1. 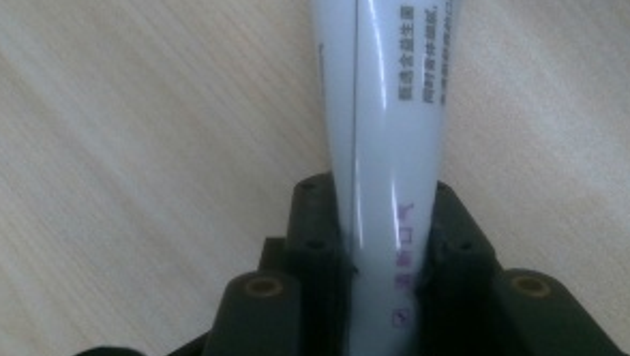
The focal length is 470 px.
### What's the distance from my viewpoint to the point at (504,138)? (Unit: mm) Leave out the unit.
109

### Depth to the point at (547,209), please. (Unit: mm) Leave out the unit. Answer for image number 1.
110

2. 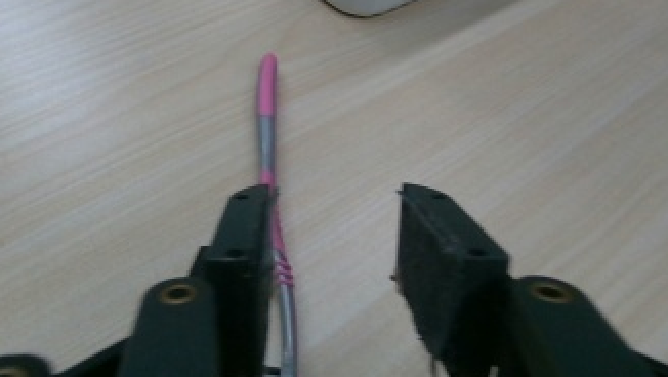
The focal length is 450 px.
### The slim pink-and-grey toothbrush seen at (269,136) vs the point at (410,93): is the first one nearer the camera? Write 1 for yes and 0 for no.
1

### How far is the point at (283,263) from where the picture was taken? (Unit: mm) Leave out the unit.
167

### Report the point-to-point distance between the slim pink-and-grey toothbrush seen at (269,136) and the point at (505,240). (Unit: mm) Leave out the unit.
110

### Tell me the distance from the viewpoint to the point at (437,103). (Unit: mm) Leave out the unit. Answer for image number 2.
234

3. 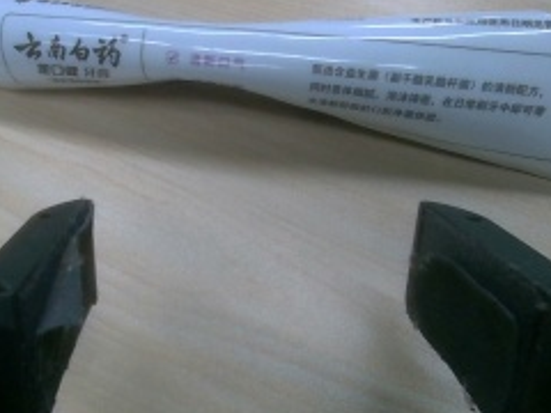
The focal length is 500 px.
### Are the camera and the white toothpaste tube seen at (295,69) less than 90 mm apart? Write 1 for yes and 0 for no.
0

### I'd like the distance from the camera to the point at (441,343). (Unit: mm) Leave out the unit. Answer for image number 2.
79

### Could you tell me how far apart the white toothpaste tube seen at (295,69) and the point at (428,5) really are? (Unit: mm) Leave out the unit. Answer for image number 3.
77

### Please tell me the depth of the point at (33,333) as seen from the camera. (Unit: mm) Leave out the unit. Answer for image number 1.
127

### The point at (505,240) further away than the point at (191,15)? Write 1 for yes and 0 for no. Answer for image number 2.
0

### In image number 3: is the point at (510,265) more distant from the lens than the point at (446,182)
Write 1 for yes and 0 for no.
0

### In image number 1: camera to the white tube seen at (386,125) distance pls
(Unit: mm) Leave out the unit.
76

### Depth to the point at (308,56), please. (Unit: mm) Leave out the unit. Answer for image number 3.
120

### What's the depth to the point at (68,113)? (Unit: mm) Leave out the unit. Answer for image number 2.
201

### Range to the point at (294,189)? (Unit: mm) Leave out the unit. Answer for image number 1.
113

